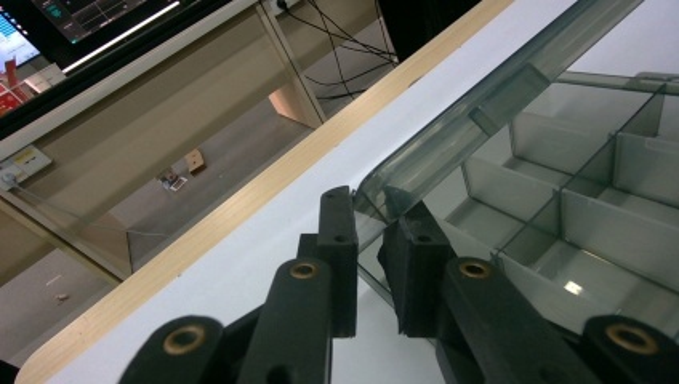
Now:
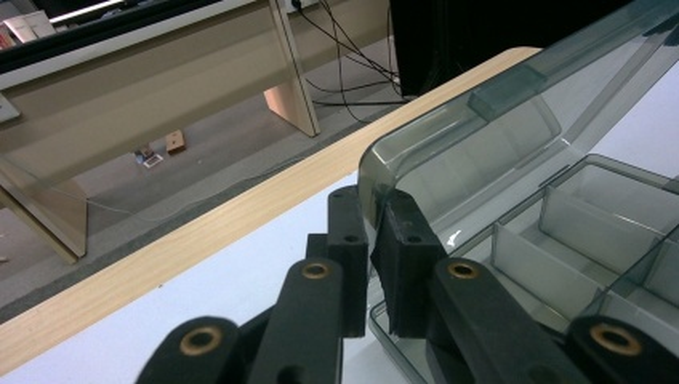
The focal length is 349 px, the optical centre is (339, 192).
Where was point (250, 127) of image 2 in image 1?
[262, 134]
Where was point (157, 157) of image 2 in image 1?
[182, 179]
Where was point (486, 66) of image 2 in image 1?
[464, 19]
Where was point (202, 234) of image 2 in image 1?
[214, 227]
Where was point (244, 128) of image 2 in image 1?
[257, 137]
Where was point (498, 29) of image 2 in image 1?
out of view
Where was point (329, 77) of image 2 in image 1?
[328, 70]
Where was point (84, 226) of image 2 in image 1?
[127, 255]
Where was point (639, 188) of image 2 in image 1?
[601, 93]
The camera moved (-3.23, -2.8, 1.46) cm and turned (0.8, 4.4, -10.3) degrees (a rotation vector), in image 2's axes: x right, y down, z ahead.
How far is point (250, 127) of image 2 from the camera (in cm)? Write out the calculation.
In image 1: (262, 134)
Lens distortion: small
Corrected for the turn = (262, 134) rotated by (-0.8, -4.4, 10.3) degrees = (245, 122)
Shift in x = 245 - 250 = -5 px, too small to triangulate
Depth ≈ 214.9 cm
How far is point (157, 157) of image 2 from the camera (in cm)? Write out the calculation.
In image 1: (182, 179)
Lens distortion: small
Corrected for the turn = (182, 179) rotated by (-0.8, -4.4, 10.3) degrees = (154, 152)
Shift in y = 152 - 157 = -5 px, too small to triangulate
Depth ≈ 208.7 cm
